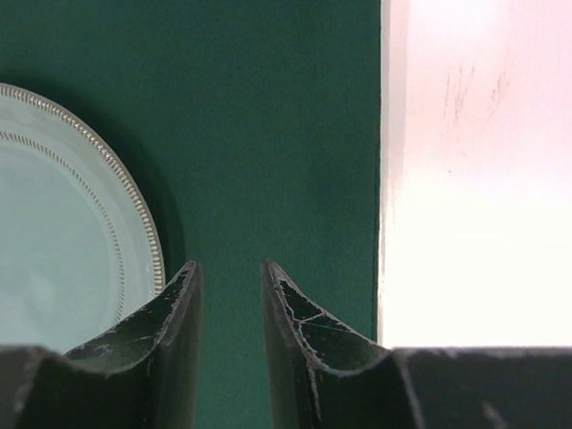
**Question:** Is the surface at (68, 209) in front of the surface at (121, 425), as seen from the camera?
**Answer:** No

**Question:** I'd like the distance from the camera to the surface at (496, 266).
**Answer:** ~24.6 cm

**Question:** Camera-to-surface at (210, 8) range?
**Answer:** ~22.6 cm

**Question:** Where along the depth axis is the surface at (285, 268), counting from the camera?
**Answer:** ~24.9 cm

